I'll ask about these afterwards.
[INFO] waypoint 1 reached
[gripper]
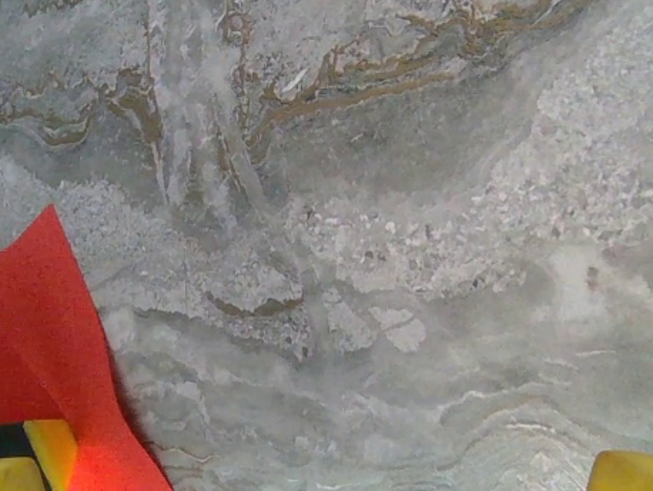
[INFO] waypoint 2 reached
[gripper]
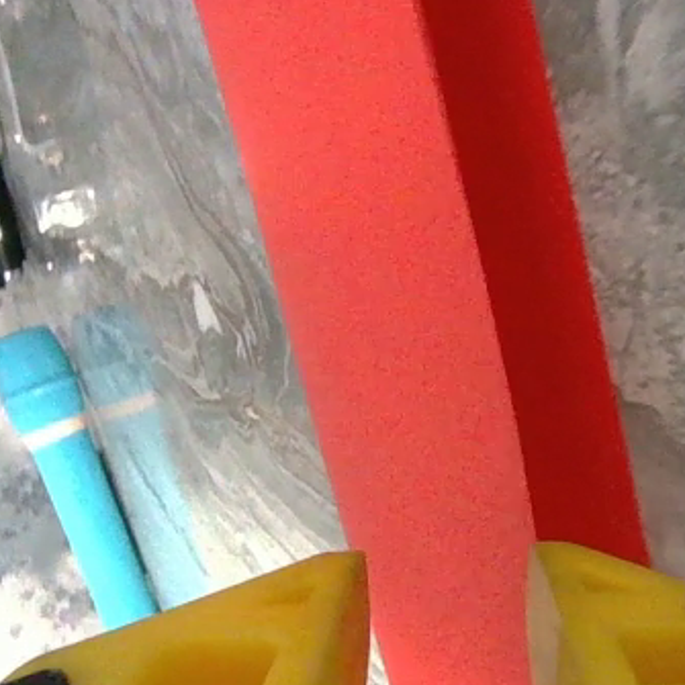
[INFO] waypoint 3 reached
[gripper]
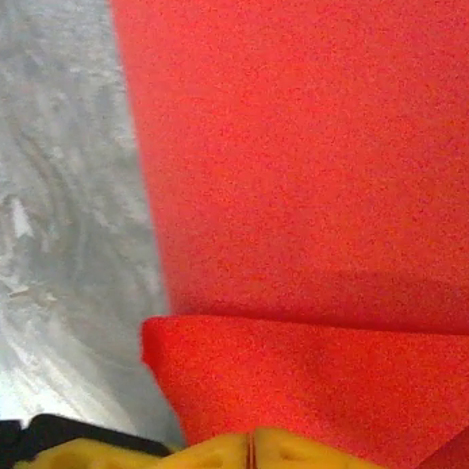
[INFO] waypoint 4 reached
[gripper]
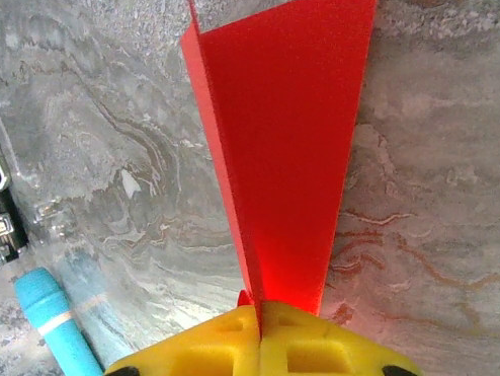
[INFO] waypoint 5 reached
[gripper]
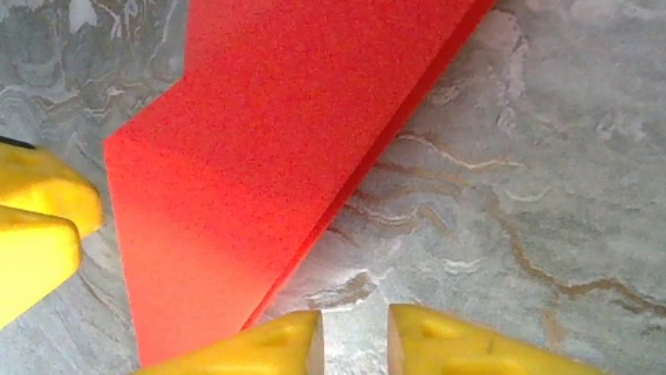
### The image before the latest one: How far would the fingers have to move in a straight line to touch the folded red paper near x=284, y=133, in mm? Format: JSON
{"answer_mm": 56}

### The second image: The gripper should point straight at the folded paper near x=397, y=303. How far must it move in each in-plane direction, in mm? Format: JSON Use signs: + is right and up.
{"right_mm": -8, "up_mm": 8}

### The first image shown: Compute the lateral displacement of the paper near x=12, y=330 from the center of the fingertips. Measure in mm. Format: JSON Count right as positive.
{"right_mm": -146}

